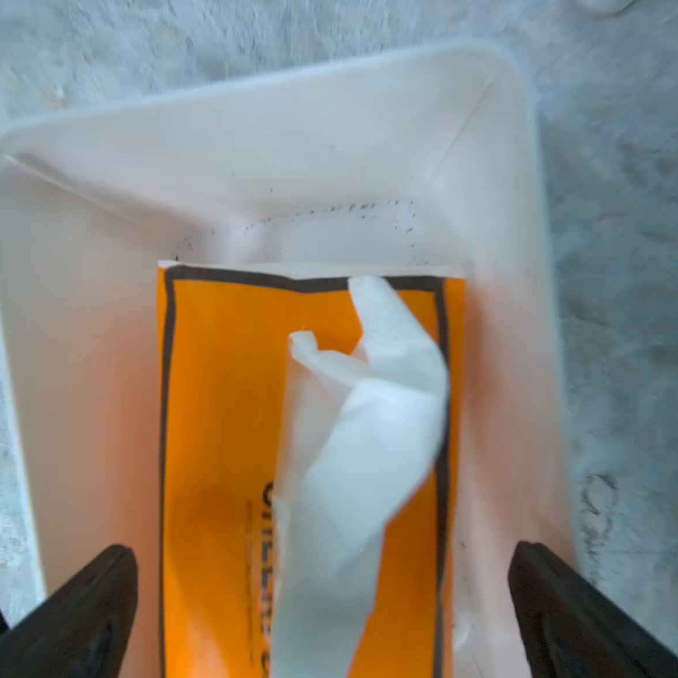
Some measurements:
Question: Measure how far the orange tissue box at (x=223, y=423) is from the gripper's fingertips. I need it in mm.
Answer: 41 millimetres

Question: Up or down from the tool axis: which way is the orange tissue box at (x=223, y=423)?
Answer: up

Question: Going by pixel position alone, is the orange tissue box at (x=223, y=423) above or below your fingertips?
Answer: above

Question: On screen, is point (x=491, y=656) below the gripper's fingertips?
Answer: yes

